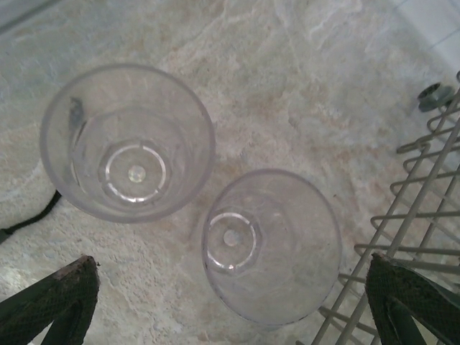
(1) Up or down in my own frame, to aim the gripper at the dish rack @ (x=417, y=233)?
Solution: down
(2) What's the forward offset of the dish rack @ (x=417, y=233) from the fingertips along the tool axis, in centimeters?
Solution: approximately 16.7 centimeters
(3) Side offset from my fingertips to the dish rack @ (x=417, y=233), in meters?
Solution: 0.200 meters to the right
